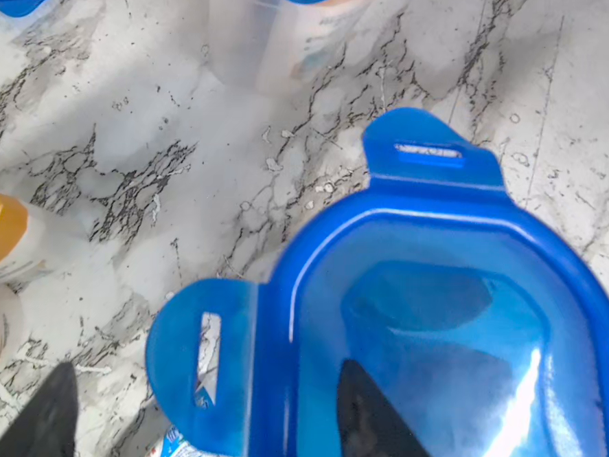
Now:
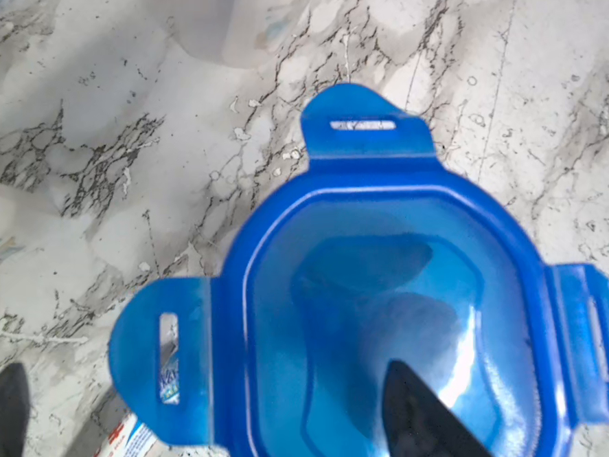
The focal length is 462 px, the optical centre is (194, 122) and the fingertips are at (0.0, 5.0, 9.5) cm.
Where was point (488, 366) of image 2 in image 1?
[552, 423]
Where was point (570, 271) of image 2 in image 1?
out of view
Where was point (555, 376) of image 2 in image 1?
out of view
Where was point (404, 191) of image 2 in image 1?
[468, 222]
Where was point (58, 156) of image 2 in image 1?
[88, 180]
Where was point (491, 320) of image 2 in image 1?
[558, 374]
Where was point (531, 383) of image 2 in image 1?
[600, 450]
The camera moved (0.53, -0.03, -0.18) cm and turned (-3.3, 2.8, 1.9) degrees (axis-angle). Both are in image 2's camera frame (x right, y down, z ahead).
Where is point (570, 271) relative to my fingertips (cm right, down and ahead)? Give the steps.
In image 1: out of view, so can't triangulate
Estimated depth ~ 10.4 cm
Right of the camera ~ 8.5 cm
Down from the camera ~ 3.1 cm
Offset = (right, down, depth) - fingertips = (8.5, 3.1, 10.4) - (0.0, 5.0, 9.5) = (8.5, -1.9, 0.9) cm
Would the fingertips close on that exact spot? no
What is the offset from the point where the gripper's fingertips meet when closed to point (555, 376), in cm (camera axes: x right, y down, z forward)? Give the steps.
In image 1: out of view, so can't triangulate
Estimated depth ~ 9.8 cm
Right of the camera ~ 7.6 cm
Down from the camera ~ 5.0 cm
Offset = (right, down, depth) - fingertips = (7.6, 5.0, 9.8) - (0.0, 5.0, 9.5) = (7.6, 0.0, 0.3) cm
Would the fingertips close on that exact spot? no
